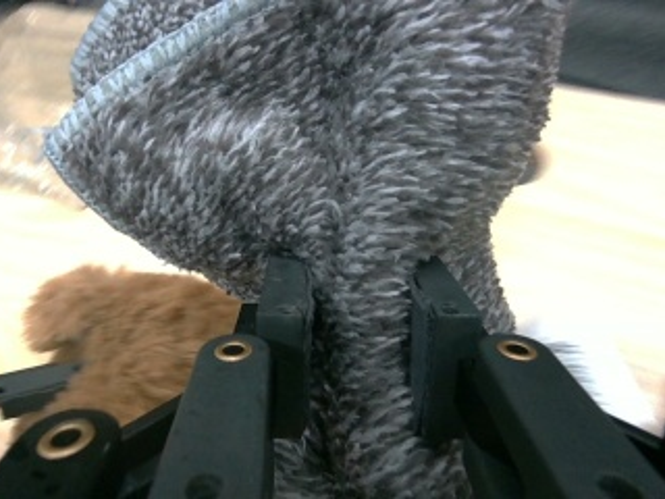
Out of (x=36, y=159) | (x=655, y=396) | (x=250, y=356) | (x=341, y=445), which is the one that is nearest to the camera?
(x=250, y=356)

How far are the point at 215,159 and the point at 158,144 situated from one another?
0.011m

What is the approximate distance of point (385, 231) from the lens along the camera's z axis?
0.083 meters

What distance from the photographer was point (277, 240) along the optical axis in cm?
9.1

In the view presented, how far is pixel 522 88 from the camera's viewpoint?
77 millimetres

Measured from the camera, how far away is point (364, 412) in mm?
87

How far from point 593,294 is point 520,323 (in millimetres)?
48

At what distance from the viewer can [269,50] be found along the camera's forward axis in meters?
0.082

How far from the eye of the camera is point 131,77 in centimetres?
8.2

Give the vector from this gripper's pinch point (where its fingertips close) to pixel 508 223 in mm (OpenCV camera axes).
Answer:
(111, -23, 188)

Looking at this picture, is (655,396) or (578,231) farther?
(578,231)

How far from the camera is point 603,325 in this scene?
261mm

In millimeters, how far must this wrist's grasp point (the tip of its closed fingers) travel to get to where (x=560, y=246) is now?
224

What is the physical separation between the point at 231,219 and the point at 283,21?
0.038m

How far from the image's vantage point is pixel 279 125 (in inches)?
3.37

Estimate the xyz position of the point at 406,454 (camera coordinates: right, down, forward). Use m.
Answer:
(0.014, 0.039, 0.086)

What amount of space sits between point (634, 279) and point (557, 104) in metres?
0.149

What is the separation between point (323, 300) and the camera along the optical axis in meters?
0.090

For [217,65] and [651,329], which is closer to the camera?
[217,65]

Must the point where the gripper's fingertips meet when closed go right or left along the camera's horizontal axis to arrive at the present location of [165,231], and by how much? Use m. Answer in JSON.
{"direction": "left", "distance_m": 0.038}

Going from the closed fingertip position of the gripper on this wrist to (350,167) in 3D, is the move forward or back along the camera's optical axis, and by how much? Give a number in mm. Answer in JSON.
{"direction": "back", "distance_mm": 27}

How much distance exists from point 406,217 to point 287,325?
0.029 meters

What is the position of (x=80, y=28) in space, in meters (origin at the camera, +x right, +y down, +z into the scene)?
(-0.268, -0.235, 0.464)

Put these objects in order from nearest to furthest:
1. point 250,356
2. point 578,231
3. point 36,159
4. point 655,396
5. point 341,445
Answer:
point 250,356 → point 341,445 → point 655,396 → point 578,231 → point 36,159

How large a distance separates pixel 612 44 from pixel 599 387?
1366mm

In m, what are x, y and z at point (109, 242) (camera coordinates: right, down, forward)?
(-0.161, -0.005, 0.318)

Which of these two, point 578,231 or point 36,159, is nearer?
point 578,231
